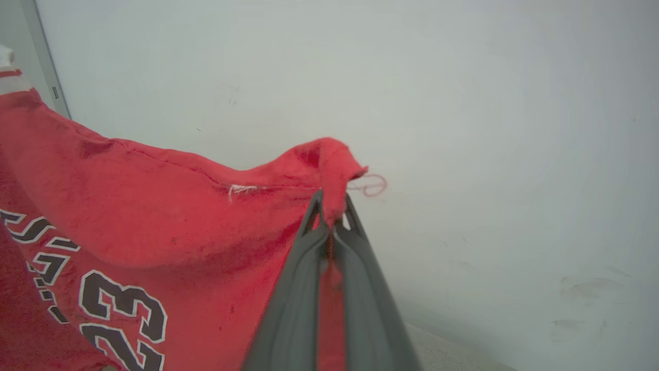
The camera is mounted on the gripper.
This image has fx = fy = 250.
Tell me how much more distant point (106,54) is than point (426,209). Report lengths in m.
0.178

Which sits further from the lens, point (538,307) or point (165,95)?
point (165,95)

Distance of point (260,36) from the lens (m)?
0.470

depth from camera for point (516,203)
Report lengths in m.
0.407

